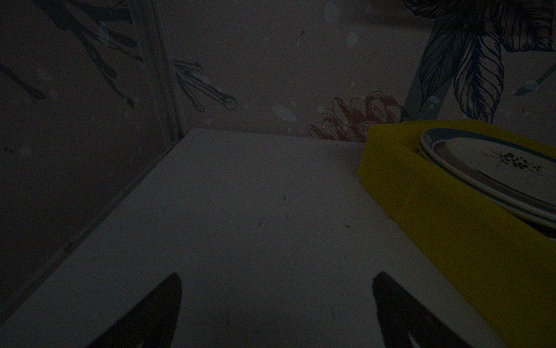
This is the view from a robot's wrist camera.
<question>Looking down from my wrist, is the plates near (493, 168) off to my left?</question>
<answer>no</answer>
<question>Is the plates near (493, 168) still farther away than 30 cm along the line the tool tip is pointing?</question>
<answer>no</answer>
